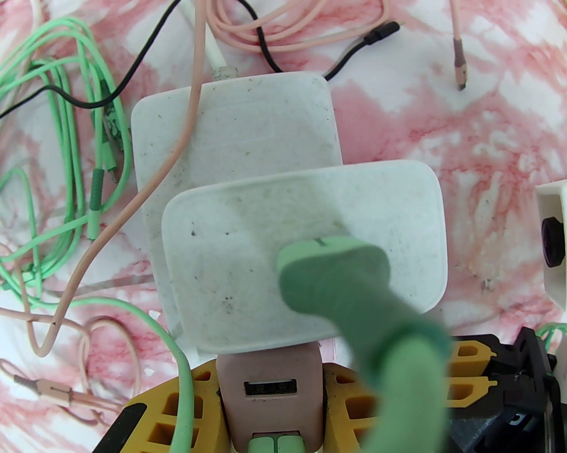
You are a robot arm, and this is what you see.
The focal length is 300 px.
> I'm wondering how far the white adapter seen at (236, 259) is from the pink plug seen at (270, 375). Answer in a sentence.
I get 0.030 m.
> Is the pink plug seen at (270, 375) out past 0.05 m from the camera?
yes
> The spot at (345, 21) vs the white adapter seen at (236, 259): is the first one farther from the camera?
yes
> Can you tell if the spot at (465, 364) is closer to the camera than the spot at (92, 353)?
yes
